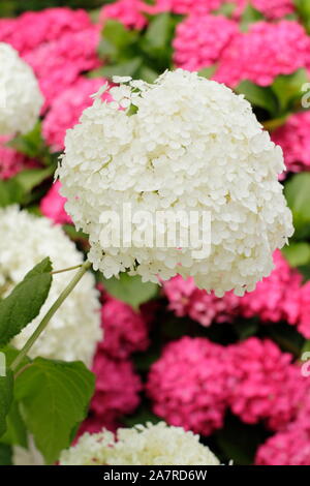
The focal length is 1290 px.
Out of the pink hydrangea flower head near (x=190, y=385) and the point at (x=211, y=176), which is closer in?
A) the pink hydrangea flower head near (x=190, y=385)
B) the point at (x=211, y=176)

B

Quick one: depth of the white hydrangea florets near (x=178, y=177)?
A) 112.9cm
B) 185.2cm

A

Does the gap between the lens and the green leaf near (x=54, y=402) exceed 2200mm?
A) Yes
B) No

B

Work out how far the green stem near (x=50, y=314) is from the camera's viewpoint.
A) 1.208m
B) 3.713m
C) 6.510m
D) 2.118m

A

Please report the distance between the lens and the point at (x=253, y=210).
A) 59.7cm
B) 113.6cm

B

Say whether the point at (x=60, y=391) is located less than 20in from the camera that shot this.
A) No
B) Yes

A

